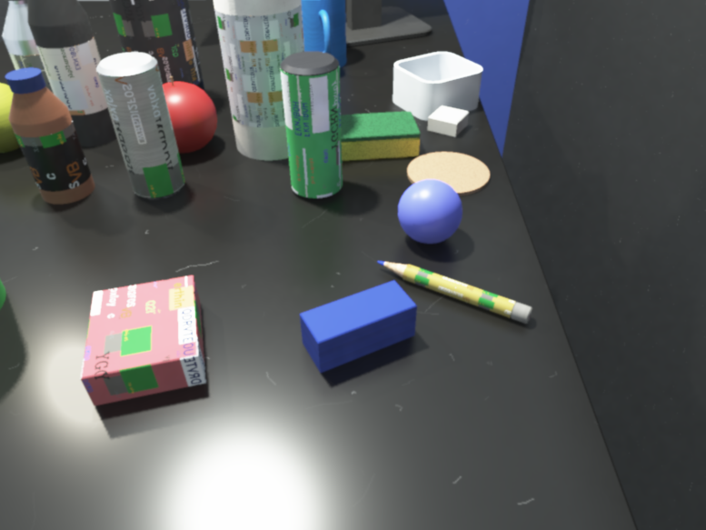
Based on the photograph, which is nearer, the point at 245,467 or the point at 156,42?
the point at 245,467

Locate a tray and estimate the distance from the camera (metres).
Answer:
(439, 92), 0.684 metres

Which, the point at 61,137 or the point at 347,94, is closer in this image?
the point at 61,137

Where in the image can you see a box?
(144,341)

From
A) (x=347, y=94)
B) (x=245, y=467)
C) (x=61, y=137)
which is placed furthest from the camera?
(x=347, y=94)

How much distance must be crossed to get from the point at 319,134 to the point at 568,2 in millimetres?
663

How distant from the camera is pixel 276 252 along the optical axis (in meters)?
0.50

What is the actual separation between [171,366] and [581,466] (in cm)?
26.5

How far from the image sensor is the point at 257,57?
0.56 m

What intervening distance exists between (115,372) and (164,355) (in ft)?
0.10

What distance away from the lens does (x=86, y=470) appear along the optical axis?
0.34 meters

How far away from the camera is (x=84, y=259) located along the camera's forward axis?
1.625ft

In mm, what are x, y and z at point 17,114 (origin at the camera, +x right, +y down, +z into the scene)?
(-309, -139, 511)

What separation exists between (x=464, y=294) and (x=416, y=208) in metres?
0.09

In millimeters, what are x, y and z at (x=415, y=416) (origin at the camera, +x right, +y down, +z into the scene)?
(41, 99, 363)

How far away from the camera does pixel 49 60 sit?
1.970ft

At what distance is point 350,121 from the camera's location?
0.64 meters

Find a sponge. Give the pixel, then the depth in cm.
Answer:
(379, 135), 61.0 cm

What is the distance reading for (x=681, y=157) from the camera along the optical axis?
596mm

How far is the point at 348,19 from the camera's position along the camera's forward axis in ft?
3.18
